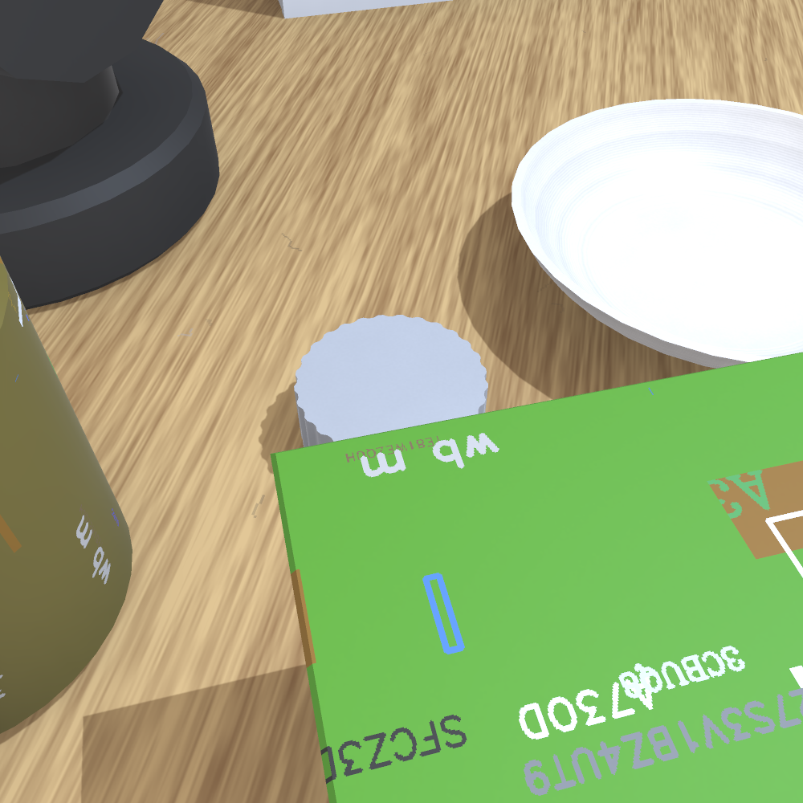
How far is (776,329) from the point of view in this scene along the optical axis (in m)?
0.24

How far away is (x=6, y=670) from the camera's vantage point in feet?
0.47

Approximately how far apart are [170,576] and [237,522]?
0.02 m

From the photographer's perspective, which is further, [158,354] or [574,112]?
[574,112]

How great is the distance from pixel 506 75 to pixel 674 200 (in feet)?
0.39

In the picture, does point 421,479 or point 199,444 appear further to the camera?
point 199,444

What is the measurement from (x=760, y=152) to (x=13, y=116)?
0.25 meters

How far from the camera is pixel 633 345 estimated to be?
0.779ft

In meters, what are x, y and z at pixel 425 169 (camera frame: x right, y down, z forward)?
(0.010, -0.091, 0.305)

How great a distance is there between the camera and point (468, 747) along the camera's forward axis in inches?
3.42

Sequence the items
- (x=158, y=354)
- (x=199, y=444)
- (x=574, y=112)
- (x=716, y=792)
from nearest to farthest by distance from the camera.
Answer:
1. (x=716, y=792)
2. (x=199, y=444)
3. (x=158, y=354)
4. (x=574, y=112)

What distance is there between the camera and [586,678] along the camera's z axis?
0.09m

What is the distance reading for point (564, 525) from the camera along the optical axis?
0.11 meters

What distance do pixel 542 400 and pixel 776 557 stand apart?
0.400ft

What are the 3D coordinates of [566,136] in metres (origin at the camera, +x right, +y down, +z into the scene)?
(0.057, -0.092, 0.269)

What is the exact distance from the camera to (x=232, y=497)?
0.20 metres

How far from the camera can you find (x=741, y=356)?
0.19 metres
